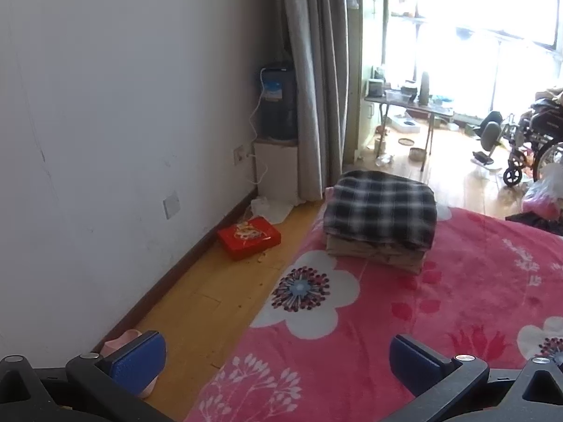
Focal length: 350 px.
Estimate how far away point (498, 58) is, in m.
2.330
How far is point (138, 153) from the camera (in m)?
1.079
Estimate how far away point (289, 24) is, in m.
1.341
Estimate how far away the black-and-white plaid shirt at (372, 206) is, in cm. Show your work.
Physical size ≈ 24.3 cm
Edges: (329, 199), (436, 217)
Size in the image = sqrt((436 - 329)^2 + (217 - 199)^2) = 109 px
Distance from the camera = focal length * physical size / size in the image = 350 * 24.3 / 109 = 78.0 cm
